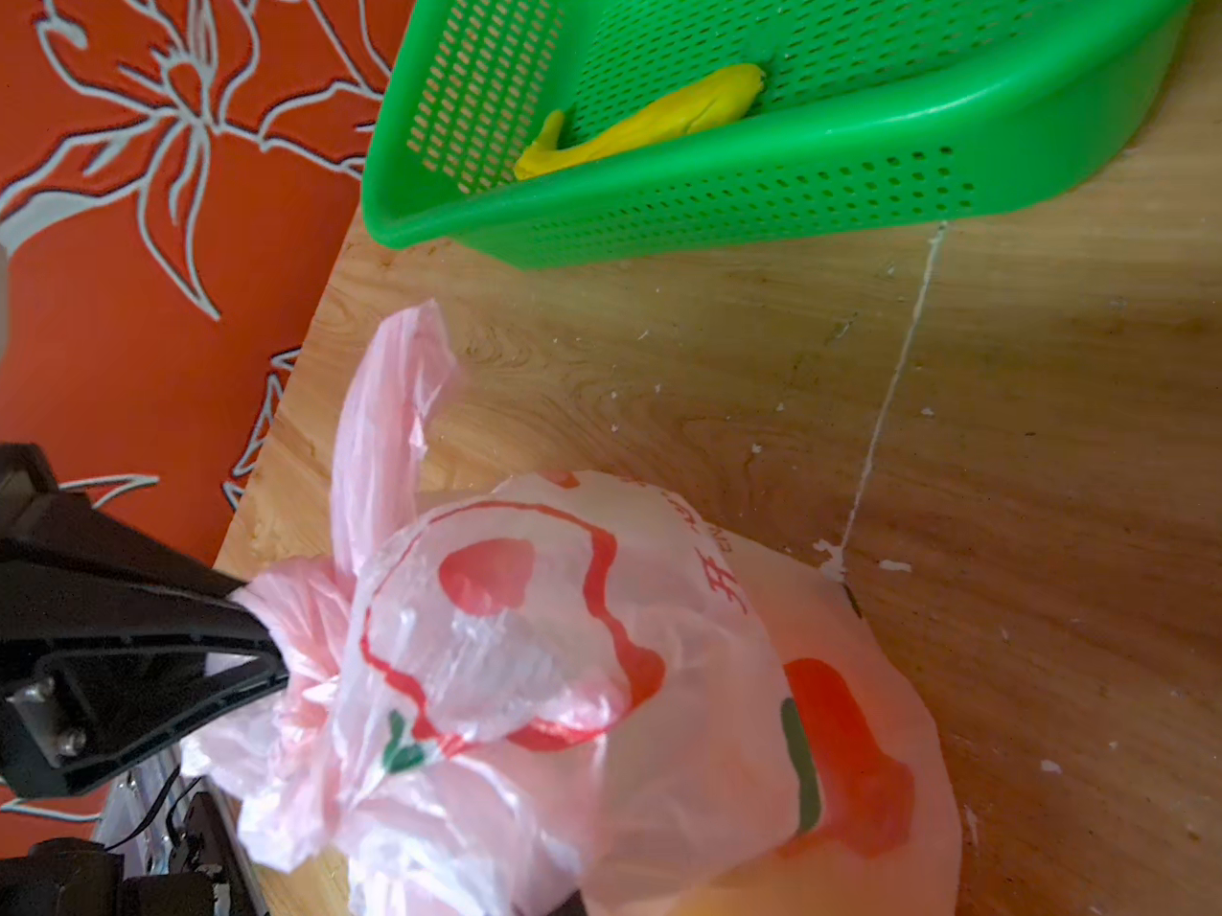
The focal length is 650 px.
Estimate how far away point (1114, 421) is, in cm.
19.1
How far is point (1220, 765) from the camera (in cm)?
16.0
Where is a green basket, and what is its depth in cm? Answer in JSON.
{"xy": [956, 93], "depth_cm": 14.9}
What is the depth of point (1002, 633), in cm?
19.7
